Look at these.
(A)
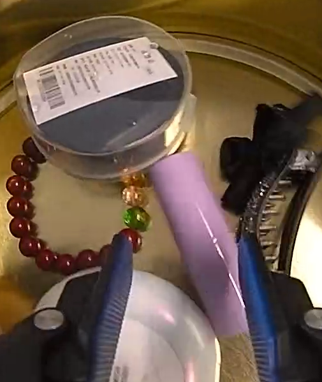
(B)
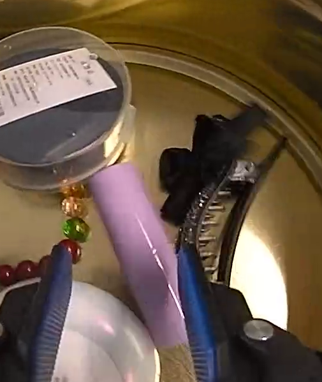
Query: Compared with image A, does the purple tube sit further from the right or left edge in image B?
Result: right
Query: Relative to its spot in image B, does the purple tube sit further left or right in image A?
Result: right
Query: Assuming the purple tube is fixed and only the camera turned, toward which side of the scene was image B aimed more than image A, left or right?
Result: right
